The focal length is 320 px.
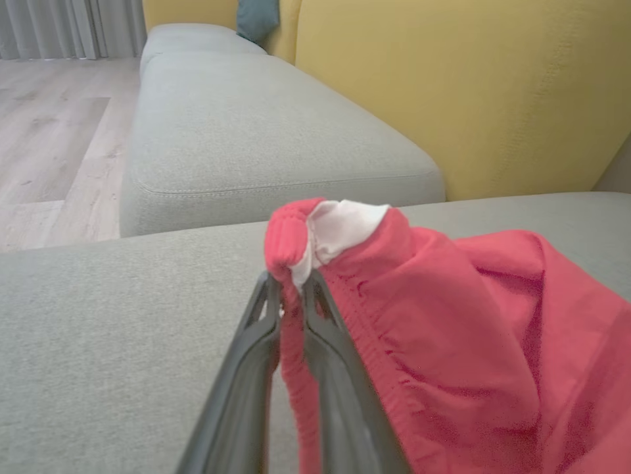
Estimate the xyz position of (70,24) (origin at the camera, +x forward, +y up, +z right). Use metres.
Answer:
(2.540, 1.804, -2.063)

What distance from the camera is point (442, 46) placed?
2.112 feet

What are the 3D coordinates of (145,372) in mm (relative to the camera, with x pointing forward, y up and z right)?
(175, -79, -99)

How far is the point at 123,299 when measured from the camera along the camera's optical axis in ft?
0.725

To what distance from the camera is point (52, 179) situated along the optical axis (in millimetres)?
1029

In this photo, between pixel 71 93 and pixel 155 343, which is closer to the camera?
pixel 155 343

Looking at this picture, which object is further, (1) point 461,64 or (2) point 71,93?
(2) point 71,93

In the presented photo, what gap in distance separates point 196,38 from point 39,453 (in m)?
1.736

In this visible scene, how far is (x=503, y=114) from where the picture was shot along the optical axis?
55.0 centimetres

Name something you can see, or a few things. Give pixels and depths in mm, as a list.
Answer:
- grey sofa seat (33, 342): 184 mm
- crumpled red garment (493, 342): 119 mm

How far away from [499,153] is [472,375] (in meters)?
0.552

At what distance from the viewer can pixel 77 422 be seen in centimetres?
14.9

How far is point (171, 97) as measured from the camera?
69.1 cm

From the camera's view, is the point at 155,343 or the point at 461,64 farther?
the point at 461,64

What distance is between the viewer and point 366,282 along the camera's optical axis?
114 millimetres

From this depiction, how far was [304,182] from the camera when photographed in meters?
0.496

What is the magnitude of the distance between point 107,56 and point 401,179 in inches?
132.32

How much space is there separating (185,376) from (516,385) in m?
0.162
